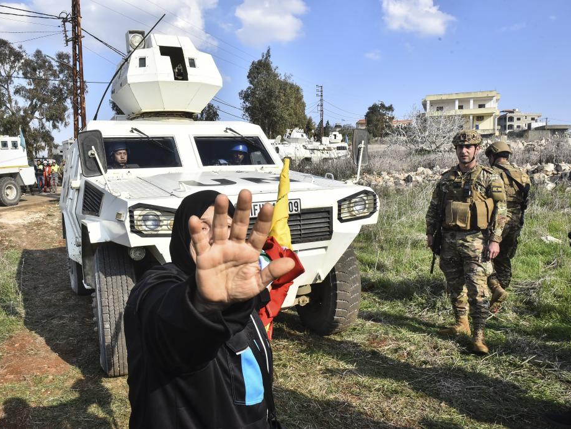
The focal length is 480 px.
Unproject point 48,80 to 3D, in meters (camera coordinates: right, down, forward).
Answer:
(-16.35, -9.22, 32.63)

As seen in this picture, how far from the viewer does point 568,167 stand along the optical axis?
33.8 feet

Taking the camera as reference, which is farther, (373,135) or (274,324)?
(373,135)

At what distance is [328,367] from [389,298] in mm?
1724

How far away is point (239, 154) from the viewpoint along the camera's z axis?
4785 millimetres

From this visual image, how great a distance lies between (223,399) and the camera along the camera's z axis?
1225mm

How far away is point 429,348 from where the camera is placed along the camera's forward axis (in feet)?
12.6

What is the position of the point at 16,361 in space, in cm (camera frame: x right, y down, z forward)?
(-211, 115, 372)

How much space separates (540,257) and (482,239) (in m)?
2.38

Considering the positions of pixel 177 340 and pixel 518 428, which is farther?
pixel 518 428

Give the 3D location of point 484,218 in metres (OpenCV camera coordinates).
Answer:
(1.58, 0.03, 3.84)

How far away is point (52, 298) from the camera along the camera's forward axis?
17.7 ft

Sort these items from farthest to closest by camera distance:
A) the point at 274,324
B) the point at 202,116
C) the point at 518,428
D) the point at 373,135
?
the point at 373,135 > the point at 202,116 > the point at 274,324 > the point at 518,428

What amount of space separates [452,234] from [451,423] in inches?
63.8

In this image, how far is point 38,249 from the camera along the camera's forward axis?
8.49 meters

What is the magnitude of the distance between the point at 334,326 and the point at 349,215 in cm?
104

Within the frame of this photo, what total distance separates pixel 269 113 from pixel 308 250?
32035mm

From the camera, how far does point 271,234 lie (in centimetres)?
238

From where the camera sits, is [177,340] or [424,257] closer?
[177,340]

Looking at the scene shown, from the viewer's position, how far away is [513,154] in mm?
13135

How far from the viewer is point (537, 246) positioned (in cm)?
618

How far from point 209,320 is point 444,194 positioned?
3507 mm

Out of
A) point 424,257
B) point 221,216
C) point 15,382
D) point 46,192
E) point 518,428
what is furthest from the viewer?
point 46,192
